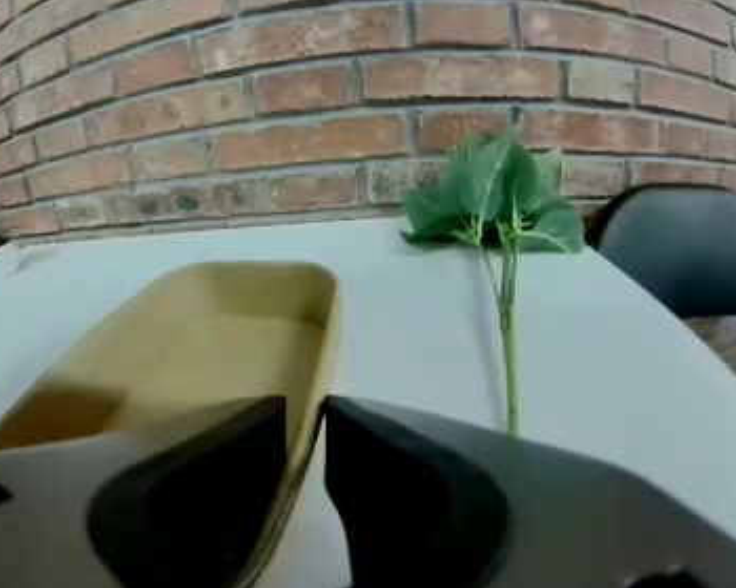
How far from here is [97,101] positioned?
260 mm

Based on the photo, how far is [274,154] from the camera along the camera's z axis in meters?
0.325

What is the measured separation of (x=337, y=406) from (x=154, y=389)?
0.115 metres

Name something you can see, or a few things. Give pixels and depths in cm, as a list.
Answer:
- container [179,339]: 16.9 cm

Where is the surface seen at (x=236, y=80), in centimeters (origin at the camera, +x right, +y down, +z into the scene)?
(-13.6, -23.0, 27.4)

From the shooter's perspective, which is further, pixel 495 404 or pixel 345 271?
pixel 345 271

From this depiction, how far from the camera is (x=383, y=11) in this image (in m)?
0.249

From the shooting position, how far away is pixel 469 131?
32.5cm

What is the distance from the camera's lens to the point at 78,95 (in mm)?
250

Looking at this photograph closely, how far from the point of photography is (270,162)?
33.0cm

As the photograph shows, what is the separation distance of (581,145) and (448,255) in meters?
0.243

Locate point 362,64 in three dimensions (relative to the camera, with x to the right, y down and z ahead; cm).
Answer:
(0.3, -23.6, 27.8)

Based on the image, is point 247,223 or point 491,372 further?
point 247,223

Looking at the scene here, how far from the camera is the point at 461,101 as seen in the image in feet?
1.006

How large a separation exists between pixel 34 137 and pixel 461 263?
58.9cm

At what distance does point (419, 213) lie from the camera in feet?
1.073

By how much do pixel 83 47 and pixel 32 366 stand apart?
0.384 meters

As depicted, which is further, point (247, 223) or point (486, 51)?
point (247, 223)
